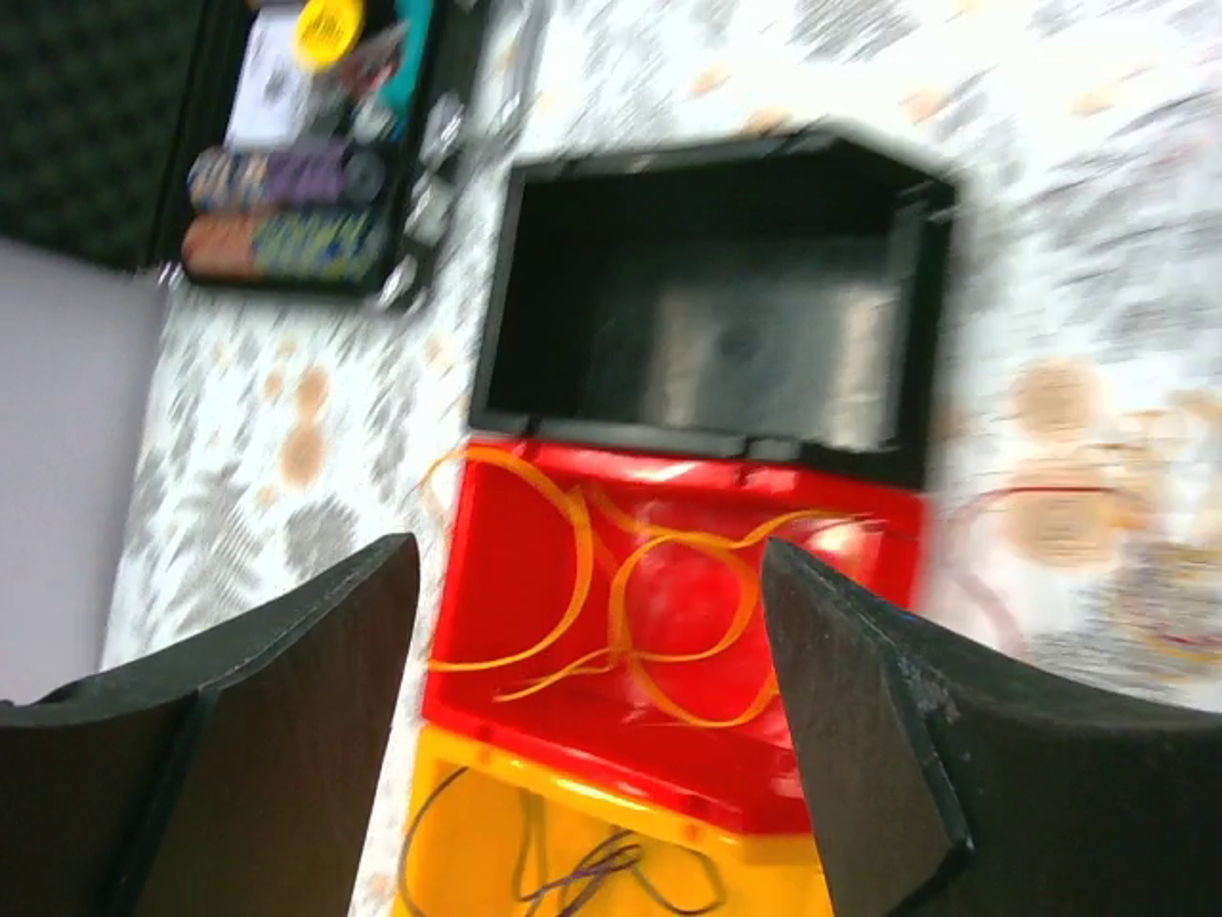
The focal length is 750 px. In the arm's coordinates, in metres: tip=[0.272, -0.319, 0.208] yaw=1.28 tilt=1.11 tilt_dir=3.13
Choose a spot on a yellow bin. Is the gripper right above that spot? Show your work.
Yellow bin: pixel (503, 826)
Where the gripper would land: (809, 573)
Offset right in the image: about -0.133 m
Offset up in the image: about -0.114 m
Image right, in the arm's axes = (cos(yaw), sin(yaw)) = (cos(1.28), sin(1.28)) = (0.287, 0.958)
Image up, in the arm's axes = (-sin(yaw), cos(yaw)) = (-0.958, 0.287)
Move = offset right * image right + offset up * image up = -0.133 * (0.287, 0.958) + (-0.114) * (-0.958, 0.287) = (0.071, -0.160) m
Goal = tip + move = (0.272, -0.319) + (0.071, -0.160) = (0.343, -0.479) m
Length of the move = sqrt(0.071^2 + (-0.160)^2) = 0.175 m
Lined up (within 0.02 m)? 0.175 >= 0.02, so no
